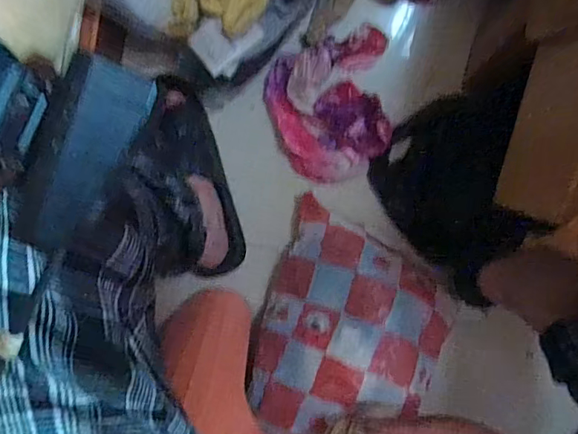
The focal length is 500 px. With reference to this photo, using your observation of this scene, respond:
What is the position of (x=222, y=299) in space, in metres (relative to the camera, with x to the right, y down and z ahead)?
(-0.082, 0.102, 0.619)

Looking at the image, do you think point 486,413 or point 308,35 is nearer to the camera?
point 308,35

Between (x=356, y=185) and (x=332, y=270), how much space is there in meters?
0.118

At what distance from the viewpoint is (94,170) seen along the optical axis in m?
0.175

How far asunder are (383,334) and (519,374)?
0.291m

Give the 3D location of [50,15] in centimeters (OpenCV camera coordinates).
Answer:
(-8.4, -7.1, 17.6)

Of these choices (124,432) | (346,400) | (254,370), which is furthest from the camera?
(254,370)

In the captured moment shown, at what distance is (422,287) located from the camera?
0.572 meters

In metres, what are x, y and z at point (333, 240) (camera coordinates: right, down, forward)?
(0.053, 0.028, 0.590)

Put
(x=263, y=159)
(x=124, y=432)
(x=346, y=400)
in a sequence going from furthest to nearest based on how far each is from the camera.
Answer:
1. (x=263, y=159)
2. (x=346, y=400)
3. (x=124, y=432)

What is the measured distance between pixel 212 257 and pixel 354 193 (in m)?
0.193

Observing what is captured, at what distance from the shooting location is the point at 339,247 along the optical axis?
0.585 metres

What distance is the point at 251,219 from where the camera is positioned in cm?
67.1

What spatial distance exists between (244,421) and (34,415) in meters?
0.278

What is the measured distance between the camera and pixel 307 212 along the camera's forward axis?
0.619m

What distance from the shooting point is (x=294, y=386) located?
55.2cm

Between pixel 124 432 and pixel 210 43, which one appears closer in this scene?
pixel 124 432

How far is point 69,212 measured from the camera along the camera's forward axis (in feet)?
0.581

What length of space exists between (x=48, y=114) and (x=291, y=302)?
45.2cm

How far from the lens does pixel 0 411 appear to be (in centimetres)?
22.7

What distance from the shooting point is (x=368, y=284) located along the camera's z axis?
0.559 m

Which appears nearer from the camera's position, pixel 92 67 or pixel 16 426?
pixel 92 67

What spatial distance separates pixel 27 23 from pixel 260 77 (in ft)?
1.554
